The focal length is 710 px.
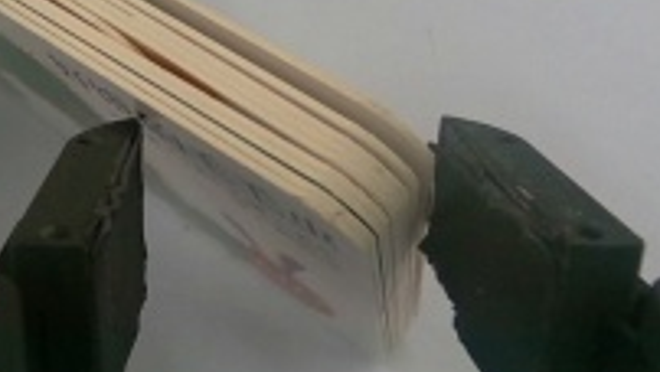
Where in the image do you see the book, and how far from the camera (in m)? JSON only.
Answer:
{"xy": [76, 37], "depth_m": 0.097}

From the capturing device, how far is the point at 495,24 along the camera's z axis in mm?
284

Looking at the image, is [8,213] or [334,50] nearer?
[8,213]

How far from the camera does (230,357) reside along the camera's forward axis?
195mm

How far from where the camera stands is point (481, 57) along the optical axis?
272 millimetres

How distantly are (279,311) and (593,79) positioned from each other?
148mm

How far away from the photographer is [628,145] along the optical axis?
0.254 metres

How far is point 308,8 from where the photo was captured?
280mm

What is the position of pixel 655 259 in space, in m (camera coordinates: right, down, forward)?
(0.095, 0.021, 0.228)

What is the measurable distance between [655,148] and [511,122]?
0.153 feet

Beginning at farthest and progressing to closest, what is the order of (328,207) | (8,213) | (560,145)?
(560,145) > (8,213) > (328,207)

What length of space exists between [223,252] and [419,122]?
84 millimetres

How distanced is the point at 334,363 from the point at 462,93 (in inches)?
4.45

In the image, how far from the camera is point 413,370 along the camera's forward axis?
0.653 ft

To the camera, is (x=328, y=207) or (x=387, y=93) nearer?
(x=328, y=207)

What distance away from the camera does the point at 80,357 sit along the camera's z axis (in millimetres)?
68

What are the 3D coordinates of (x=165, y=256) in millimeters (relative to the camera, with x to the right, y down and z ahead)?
(-50, 21, 210)

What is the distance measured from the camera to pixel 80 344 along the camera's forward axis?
0.068 metres
